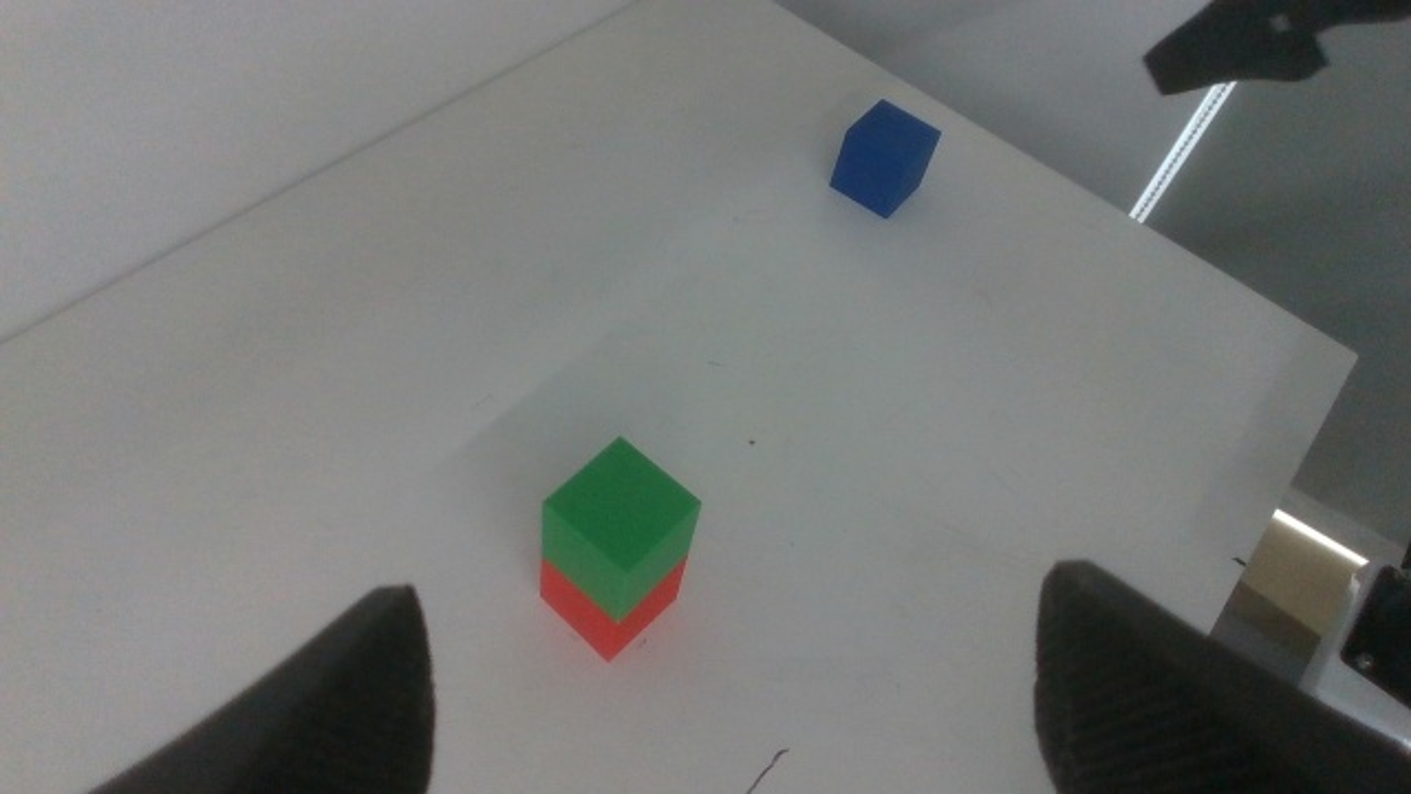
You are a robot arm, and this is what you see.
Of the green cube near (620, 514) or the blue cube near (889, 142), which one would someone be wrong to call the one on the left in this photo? The blue cube
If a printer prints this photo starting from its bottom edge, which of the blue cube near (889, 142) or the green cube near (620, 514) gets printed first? The green cube
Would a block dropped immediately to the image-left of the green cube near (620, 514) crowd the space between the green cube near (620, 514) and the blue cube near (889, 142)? No
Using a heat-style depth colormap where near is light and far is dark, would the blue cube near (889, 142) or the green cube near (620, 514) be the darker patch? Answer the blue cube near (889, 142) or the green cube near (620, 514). The blue cube
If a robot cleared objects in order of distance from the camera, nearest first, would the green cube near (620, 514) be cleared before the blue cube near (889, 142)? Yes
